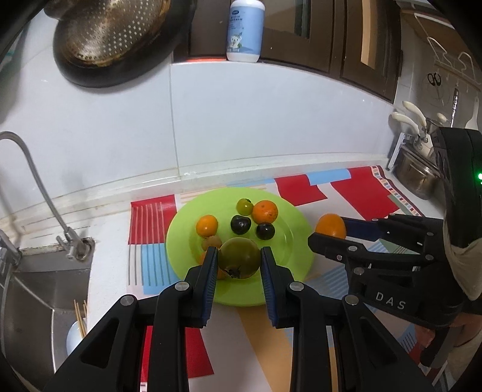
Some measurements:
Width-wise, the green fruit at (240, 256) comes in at one inch.
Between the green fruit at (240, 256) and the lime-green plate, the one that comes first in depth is the green fruit.
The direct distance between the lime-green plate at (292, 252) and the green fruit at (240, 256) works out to seven inches.
